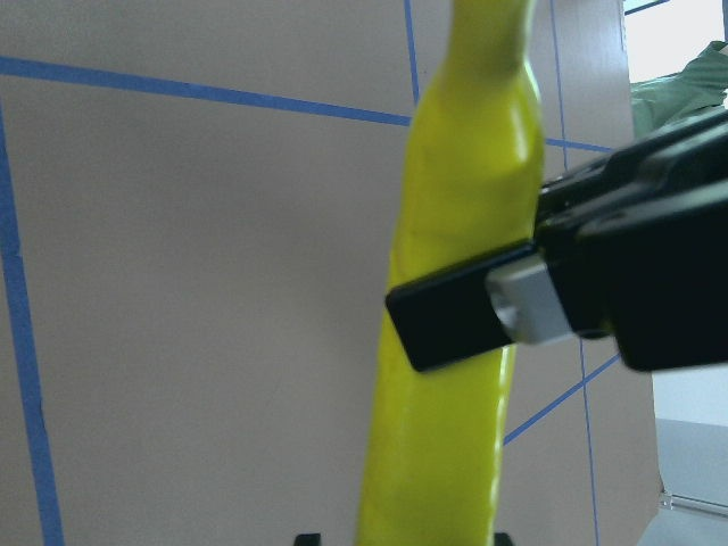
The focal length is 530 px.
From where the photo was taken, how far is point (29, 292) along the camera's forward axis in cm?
29.4

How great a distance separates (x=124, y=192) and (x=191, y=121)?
7.3 cm

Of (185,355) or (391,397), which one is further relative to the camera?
(185,355)

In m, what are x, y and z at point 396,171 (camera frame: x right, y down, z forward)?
(0.033, -0.106, 0.538)

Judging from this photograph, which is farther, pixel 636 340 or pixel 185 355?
pixel 185 355

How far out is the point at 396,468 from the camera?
135 millimetres

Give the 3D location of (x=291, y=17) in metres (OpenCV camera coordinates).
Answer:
(-0.061, -0.216, 0.442)

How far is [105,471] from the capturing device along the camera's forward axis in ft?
1.05

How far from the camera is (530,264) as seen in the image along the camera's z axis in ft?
0.37

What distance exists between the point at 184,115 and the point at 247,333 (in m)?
0.16

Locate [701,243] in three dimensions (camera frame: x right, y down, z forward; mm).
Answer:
(56, -5, 87)

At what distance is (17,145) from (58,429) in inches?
6.39

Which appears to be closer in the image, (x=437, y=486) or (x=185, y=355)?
(x=437, y=486)

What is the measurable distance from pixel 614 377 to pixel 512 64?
1.02m

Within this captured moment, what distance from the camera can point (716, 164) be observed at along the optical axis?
0.11m

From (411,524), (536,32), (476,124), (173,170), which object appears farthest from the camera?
(536,32)

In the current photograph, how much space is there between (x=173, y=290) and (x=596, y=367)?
804 millimetres

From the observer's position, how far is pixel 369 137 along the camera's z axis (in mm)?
509

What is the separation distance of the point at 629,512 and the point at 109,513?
1.05 meters

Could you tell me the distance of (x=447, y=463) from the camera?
0.437ft

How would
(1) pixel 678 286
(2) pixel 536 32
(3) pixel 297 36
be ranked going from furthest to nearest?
(2) pixel 536 32, (3) pixel 297 36, (1) pixel 678 286

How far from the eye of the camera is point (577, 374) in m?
0.87

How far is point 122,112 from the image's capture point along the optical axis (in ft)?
1.10
